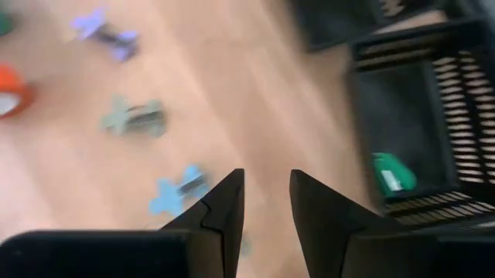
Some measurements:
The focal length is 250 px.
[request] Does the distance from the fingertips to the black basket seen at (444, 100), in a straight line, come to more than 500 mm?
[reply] No.
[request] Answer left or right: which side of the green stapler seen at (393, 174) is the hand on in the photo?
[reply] Left.
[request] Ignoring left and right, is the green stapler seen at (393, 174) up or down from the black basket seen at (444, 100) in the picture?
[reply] Down.
